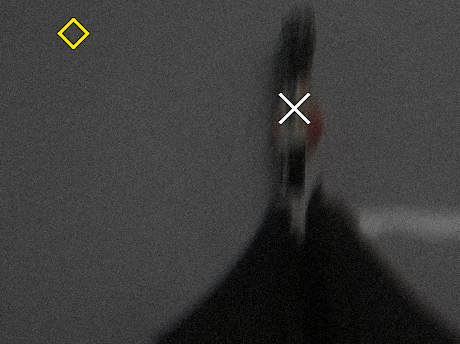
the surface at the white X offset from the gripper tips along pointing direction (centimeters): 21.0
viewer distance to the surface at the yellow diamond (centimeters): 36.8
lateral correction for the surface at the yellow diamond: left
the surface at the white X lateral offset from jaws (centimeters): left by 0.5
